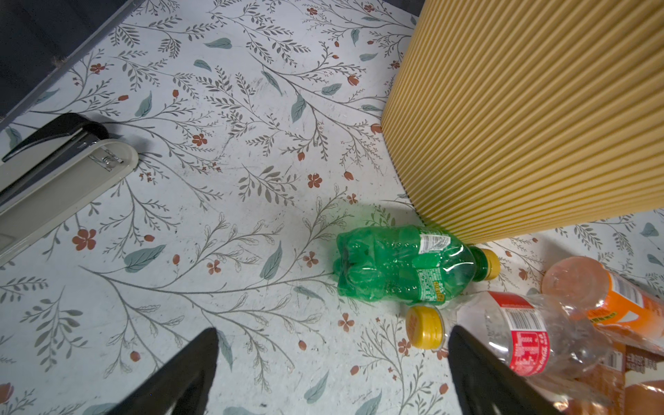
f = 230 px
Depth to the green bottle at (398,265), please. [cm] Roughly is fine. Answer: 20 centimeters
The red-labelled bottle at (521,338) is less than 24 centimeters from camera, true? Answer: yes
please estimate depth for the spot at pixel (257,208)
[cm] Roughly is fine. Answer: 23 centimeters
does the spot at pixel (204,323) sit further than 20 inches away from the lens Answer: no
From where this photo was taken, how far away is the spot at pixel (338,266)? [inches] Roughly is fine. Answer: 9 inches
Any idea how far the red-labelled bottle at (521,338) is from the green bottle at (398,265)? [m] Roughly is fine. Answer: 0.10 meters
